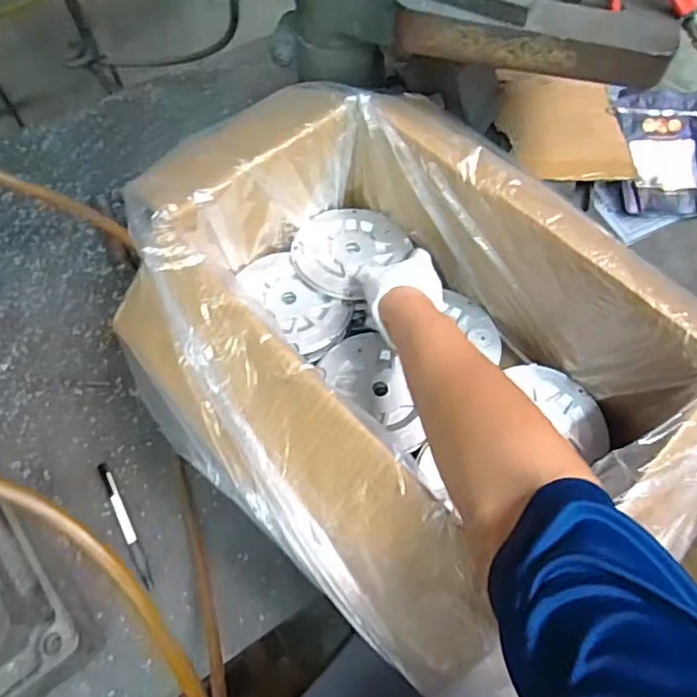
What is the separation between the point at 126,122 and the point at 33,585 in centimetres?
65.2

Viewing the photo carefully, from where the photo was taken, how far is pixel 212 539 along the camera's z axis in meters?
0.626

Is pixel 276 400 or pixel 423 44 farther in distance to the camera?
pixel 423 44

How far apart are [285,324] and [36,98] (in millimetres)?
689

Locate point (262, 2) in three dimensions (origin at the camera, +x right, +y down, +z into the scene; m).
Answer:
(-0.149, -0.603, 1.026)

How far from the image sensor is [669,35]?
523 mm

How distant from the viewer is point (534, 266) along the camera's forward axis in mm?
578

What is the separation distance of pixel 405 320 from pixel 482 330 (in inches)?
7.47

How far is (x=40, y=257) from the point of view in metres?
0.783

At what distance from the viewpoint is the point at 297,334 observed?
626 mm

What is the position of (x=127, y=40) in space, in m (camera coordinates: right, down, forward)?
(-0.374, -0.524, 1.011)

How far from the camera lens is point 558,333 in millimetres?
615

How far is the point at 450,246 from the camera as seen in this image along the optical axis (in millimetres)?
648

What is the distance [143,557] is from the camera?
0.613 meters

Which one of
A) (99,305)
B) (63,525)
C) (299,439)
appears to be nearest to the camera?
(63,525)

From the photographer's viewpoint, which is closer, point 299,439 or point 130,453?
point 299,439

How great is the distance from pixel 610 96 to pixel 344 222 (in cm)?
43.8

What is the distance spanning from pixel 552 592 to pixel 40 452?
0.576 meters

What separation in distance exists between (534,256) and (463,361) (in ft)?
0.623

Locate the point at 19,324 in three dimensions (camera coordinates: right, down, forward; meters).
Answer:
(-0.398, -0.030, 0.741)

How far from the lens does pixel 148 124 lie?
0.896m

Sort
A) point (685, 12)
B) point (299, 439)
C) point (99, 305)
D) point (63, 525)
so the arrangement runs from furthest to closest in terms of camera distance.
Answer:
point (99, 305)
point (685, 12)
point (299, 439)
point (63, 525)

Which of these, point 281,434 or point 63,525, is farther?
point 281,434
